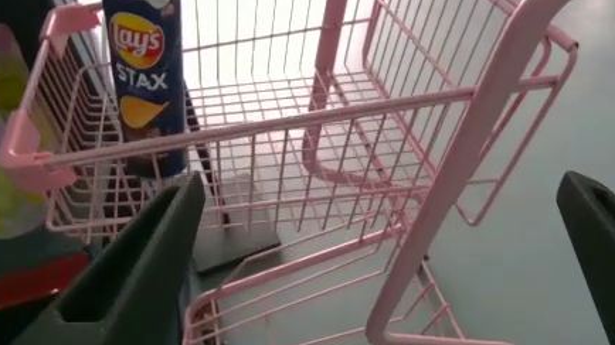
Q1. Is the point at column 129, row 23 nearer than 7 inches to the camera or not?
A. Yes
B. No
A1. B

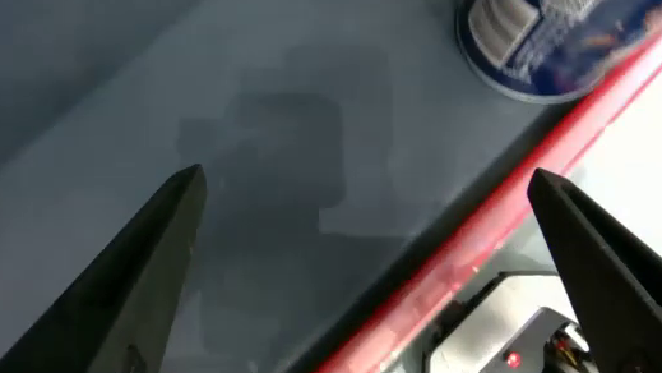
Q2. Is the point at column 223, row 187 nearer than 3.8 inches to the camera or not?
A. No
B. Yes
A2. A

